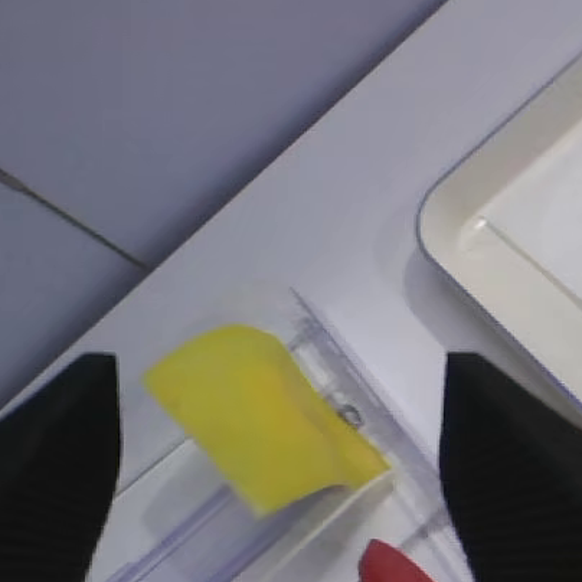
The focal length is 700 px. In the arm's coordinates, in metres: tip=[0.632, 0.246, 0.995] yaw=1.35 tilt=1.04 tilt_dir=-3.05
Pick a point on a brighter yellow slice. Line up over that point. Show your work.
Brighter yellow slice: pixel (262, 417)
Going straight down, the gripper lands at: (514, 565)
Offset right in the picture ~ -0.068 m
Offset up in the picture ~ 0.046 m
Picture right, in the arm's axes = (cos(yaw), sin(yaw)) = (cos(1.35), sin(1.35)) = (0.219, 0.976)
Picture up, in the arm's axes = (-sin(yaw), cos(yaw)) = (-0.976, 0.219)
Move = offset right * picture right + offset up * picture up = -0.068 * (0.219, 0.976) + 0.046 * (-0.976, 0.219) = (-0.060, -0.056) m
New position = tip + move = (0.632, 0.246) + (-0.060, -0.056) = (0.572, 0.190) m
Length of the move = sqrt((-0.060)**2 + (-0.056)**2) = 0.082 m
Lined up before the move (within 0.02 m)? 0.082 >= 0.02, so no
